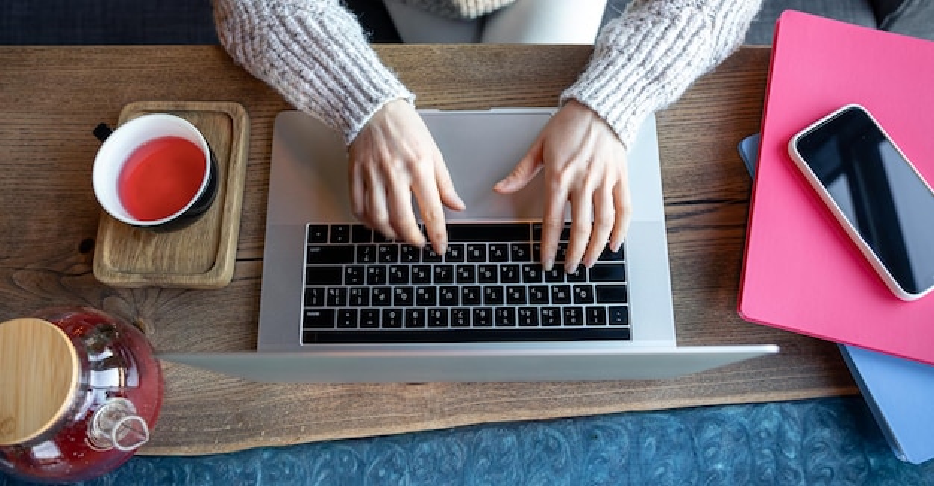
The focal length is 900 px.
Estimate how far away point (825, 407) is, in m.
0.708
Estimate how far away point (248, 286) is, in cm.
71.8
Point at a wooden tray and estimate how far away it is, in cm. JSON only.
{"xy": [196, 240], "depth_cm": 71.9}
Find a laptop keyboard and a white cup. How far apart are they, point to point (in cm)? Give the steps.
Laptop keyboard: at (457, 288), depth: about 70.0 cm
White cup: at (155, 173), depth: about 69.6 cm
Offset in the image plane: about 25.0 cm
Depth offset = 70.0 - 69.6 = 0.4 cm
Distance = sqrt(offset in the image plane^2 + depth offset^2) = sqrt(25.0^2 + 0.4^2) = 25.0 cm
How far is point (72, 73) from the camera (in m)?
0.773
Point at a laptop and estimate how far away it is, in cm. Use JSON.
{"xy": [482, 310], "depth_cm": 69.3}
